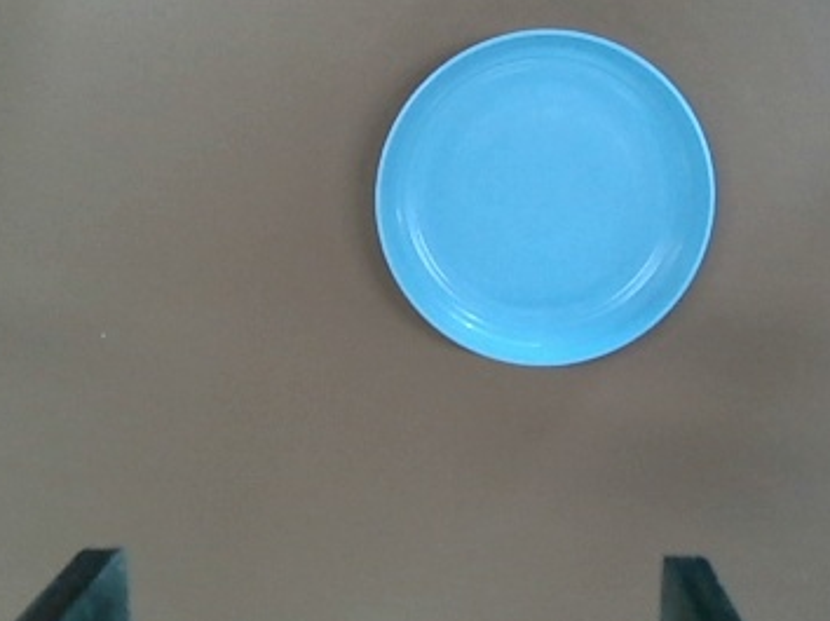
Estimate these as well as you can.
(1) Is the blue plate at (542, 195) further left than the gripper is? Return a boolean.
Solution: false
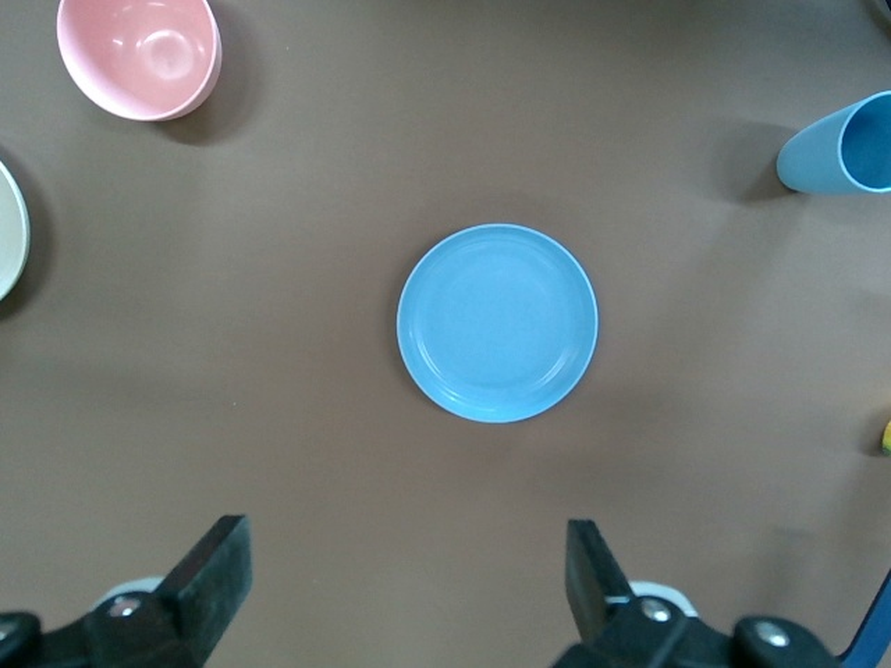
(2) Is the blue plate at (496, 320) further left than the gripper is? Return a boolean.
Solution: false
